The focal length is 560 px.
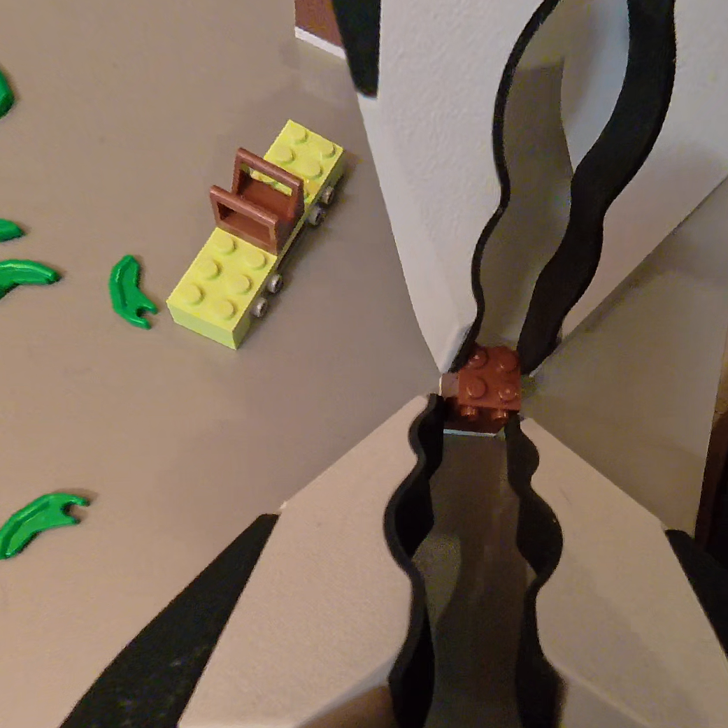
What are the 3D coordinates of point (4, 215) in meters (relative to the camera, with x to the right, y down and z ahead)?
(-0.082, -0.032, 0.167)

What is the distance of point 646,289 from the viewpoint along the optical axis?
0.591 ft

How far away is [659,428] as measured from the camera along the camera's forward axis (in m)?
0.16

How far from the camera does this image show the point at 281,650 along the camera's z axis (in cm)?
7.1

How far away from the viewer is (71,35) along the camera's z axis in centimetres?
19.2

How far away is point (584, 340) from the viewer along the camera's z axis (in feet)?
0.56

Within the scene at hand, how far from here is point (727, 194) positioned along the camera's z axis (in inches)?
7.95

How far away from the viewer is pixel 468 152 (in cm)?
9.7

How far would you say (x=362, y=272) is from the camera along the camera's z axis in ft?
0.56

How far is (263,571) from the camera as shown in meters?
0.09
